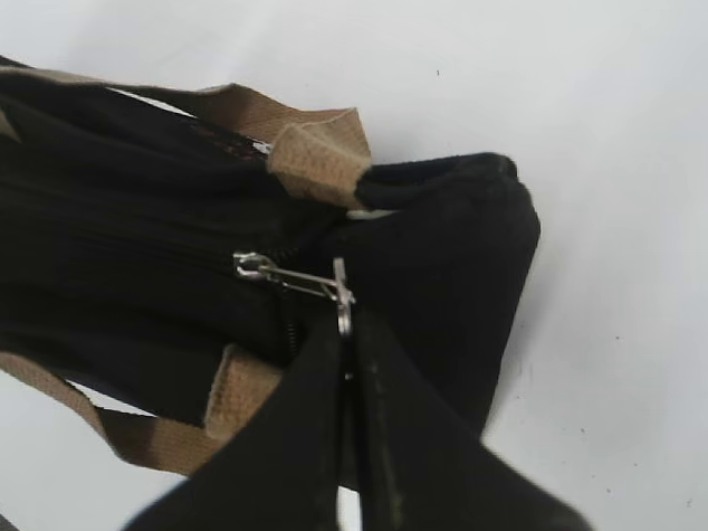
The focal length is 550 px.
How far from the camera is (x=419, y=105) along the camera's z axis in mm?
322

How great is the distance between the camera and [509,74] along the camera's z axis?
31.0 cm

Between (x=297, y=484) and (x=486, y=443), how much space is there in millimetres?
245

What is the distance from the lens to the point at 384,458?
0.071 meters

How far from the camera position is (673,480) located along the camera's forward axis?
0.854 ft

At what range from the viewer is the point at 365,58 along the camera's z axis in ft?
1.106

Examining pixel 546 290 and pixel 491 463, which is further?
pixel 546 290

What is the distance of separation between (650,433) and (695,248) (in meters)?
0.092

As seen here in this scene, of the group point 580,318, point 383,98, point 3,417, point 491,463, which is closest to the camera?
point 491,463

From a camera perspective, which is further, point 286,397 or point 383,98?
point 383,98

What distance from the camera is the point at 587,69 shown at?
297 millimetres

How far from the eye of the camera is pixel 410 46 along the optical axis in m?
0.329

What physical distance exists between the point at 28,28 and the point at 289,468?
48.1cm

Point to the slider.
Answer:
(255, 266)

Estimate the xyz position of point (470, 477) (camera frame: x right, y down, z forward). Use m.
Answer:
(0.014, 0.025, 0.065)

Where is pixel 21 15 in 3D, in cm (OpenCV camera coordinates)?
(-26.1, -19.7, 42.8)

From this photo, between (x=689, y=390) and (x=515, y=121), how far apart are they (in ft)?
0.529

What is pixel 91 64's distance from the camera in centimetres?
40.1
